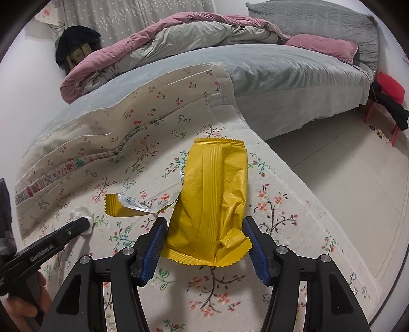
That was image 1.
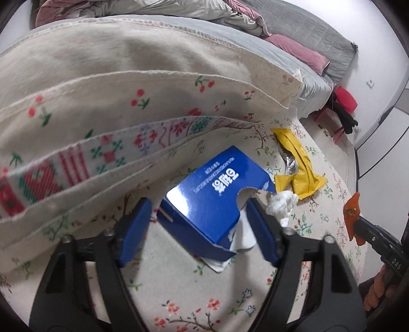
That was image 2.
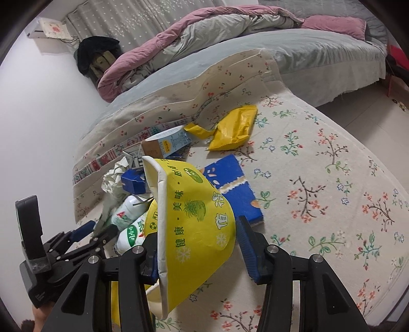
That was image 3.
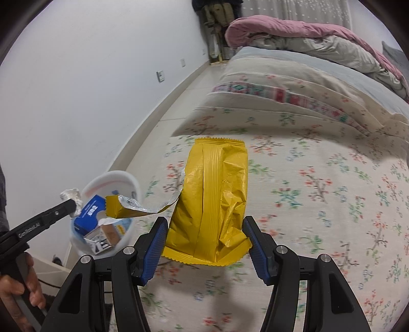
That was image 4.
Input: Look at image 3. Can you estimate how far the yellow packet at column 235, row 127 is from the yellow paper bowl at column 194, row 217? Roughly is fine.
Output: roughly 19 centimetres
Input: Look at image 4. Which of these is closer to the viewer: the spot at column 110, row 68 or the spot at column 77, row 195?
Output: the spot at column 77, row 195
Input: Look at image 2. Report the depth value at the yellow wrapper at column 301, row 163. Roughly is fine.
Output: roughly 18 centimetres
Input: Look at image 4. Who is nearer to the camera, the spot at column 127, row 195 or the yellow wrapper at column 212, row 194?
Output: the yellow wrapper at column 212, row 194
